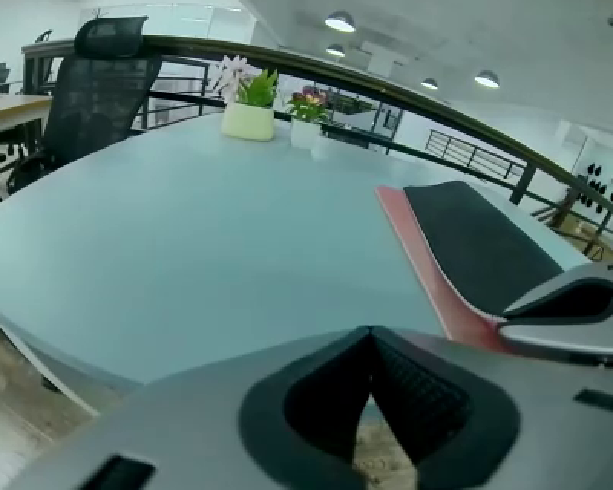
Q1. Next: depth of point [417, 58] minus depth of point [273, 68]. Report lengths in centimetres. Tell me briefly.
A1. Roughly 369.9 cm farther from the camera.

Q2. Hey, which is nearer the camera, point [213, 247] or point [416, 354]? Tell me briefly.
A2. The closer one is point [416, 354].

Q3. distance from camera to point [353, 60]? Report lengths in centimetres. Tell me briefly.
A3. 510.4 cm, roughly.

